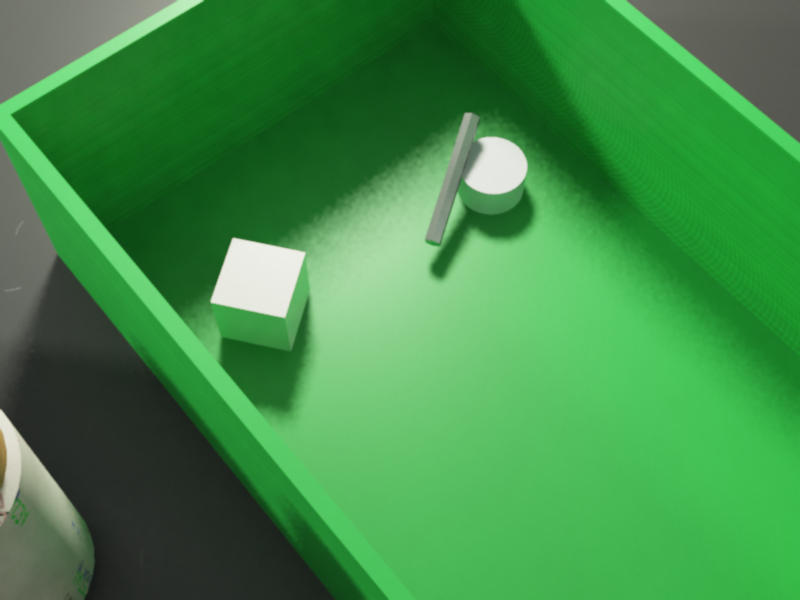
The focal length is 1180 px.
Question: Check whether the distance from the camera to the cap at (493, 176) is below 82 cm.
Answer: Yep

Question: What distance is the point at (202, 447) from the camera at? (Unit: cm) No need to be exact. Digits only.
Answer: 57

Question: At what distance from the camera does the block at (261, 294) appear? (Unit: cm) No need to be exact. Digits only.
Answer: 56

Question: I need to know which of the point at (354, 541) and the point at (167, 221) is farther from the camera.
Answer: point at (167, 221)

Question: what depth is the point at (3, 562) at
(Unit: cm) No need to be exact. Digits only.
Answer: 44

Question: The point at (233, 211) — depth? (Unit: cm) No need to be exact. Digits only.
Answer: 63

